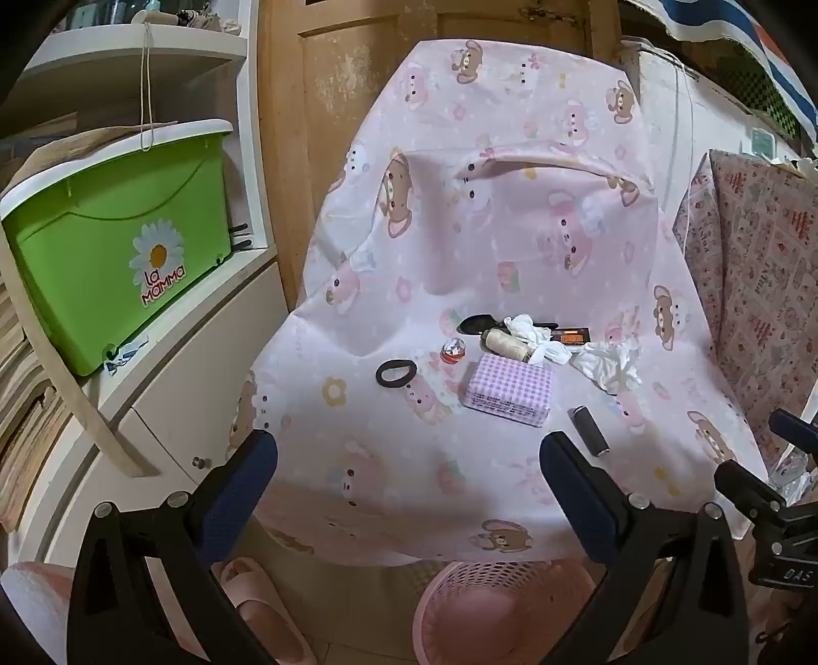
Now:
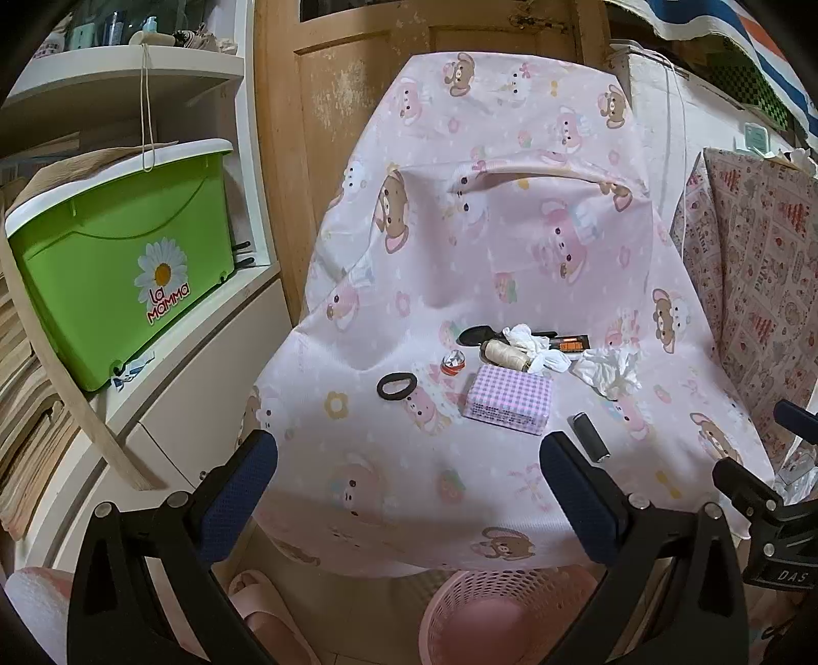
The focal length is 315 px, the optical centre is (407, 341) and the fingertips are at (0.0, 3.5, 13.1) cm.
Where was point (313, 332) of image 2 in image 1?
[312, 316]
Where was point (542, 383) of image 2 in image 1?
[544, 375]
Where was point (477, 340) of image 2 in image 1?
[478, 329]
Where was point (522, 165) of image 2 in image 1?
[530, 154]
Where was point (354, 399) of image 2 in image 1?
[352, 386]
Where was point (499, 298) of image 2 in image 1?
[502, 288]
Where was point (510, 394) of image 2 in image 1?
[512, 385]
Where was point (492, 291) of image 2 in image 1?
[495, 281]
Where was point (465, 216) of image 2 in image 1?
[470, 203]
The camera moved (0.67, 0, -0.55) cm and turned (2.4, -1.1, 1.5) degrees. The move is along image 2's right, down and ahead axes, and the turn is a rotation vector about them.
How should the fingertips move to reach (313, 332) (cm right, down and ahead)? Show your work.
In image 1: (312, 316)
Lens distortion: small
With the camera's turn undone = (312, 316) rotated by (-2.4, 1.1, -1.5) degrees = (318, 332)
Shift in x = 318 − 313 = 5 px, too small to triangulate
Estimated depth ≈ 31.4 cm
Right of the camera ≈ -9.6 cm
Down from the camera ≈ -0.9 cm
From the fingertips = (right, down, depth) − fingertips = (-9.6, -0.9, 31.4) − (0.0, 3.5, 13.1) = (-9.6, -4.4, 18.3) cm
Between the fingers? no
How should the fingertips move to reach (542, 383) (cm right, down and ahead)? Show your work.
In image 1: (544, 375)
Lens distortion: small
With the camera's turn undone = (544, 375) rotated by (-2.4, 1.1, -1.5) degrees = (553, 385)
Shift in x = 553 − 542 = 11 px
Pixels from centre = 553 − 407 = 146 px
Depth = (focal length × move right − pixels from centre × move ahead) ÷ shift = (315 × 0.67 − 146 × (-0.55)) ÷ 11 = (211.05 − (-80.3)) ÷ 11 = 291.35 ÷ 11 = 26.5 cm
Right of the camera ≈ 12.3 cm
Down from the camera ≈ 3.9 cm
From the fingertips = (right, down, depth) − fingertips = (12.3, 3.9, 26.5) − (0.0, 3.5, 13.1) = (12.3, 0.4, 13.4) cm
Between the fingers? no
